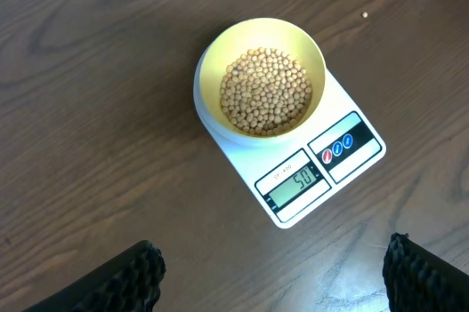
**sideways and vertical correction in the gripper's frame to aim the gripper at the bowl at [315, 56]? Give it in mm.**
right: 41, then up: 34

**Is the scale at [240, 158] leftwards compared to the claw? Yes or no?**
yes

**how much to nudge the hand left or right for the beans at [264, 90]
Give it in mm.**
left: 9

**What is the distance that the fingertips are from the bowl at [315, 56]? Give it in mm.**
228

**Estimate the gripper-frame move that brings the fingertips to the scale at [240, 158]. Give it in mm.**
left: 36, then down: 71, then forward: 211

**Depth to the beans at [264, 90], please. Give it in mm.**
304

